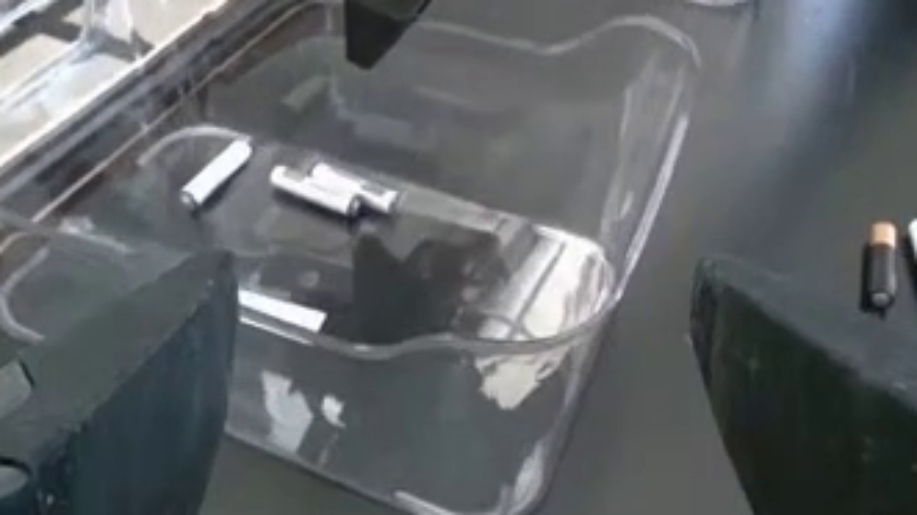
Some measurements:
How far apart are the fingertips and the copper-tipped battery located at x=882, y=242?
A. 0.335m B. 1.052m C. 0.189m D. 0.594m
A. 0.335m
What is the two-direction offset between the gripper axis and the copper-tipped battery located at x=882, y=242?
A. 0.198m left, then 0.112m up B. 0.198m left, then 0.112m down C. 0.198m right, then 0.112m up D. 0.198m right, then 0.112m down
D. 0.198m right, then 0.112m down
